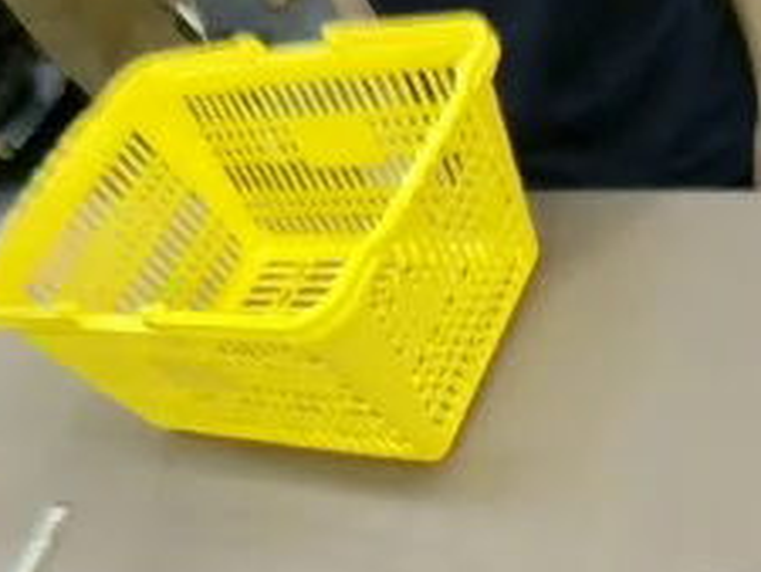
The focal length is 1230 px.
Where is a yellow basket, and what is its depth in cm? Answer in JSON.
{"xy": [279, 248], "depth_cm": 100.4}
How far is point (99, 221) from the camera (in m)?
0.890
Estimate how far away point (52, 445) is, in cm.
99.5
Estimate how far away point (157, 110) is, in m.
0.912
